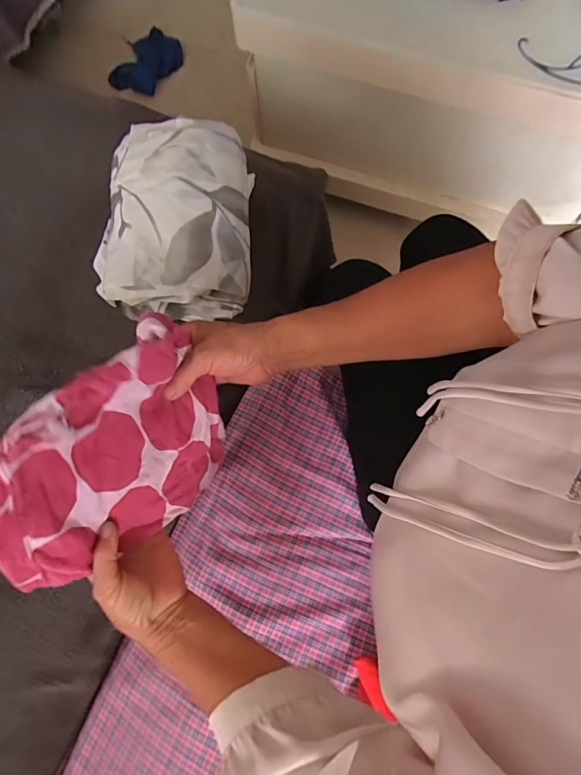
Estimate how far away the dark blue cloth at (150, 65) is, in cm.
120.1
